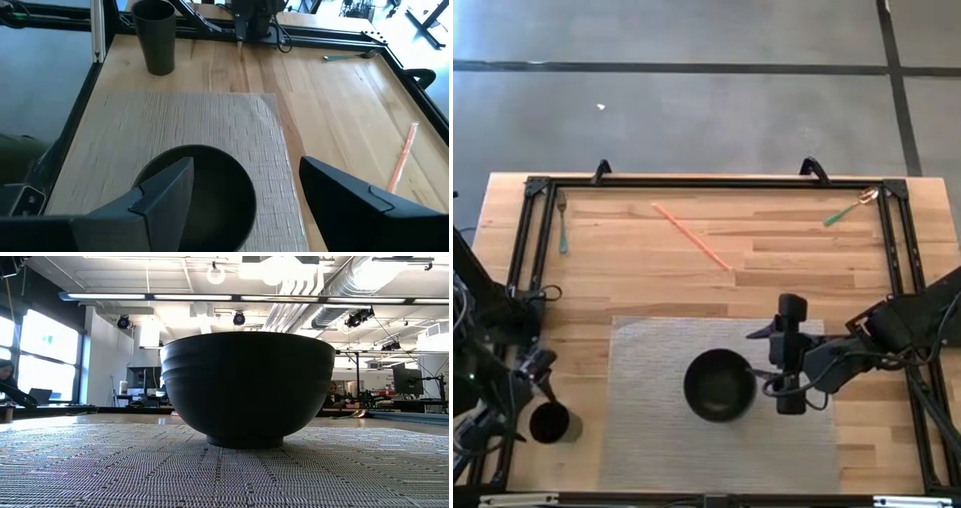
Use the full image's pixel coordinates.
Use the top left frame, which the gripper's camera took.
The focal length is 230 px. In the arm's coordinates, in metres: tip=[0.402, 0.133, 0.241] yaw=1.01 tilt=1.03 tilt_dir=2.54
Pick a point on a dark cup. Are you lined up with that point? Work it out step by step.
Dark cup: pixel (156, 35)
Where the gripper would land if lowered straight down: (226, 245)
Offset right in the image ≈ -0.136 m
Offset up in the image ≈ 0.331 m
Image right, in the arm's axes = (cos(yaw), sin(yaw)) = (cos(1.01), sin(1.01)) = (0.532, 0.847)
Image up, in the arm's axes = (-sin(yaw), cos(yaw)) = (-0.847, 0.532)
Move = offset right * image right + offset up * image up = -0.136 * (0.532, 0.847) + 0.331 * (-0.847, 0.532) = (-0.353, 0.061) m
Goal = tip + move = (0.402, 0.133) + (-0.353, 0.061) = (0.049, 0.194) m
Distance to move = sqrt((-0.353)^2 + 0.061^2) = 0.358 m
Lined up (within 0.02 m)? 0.358 >= 0.02, so no
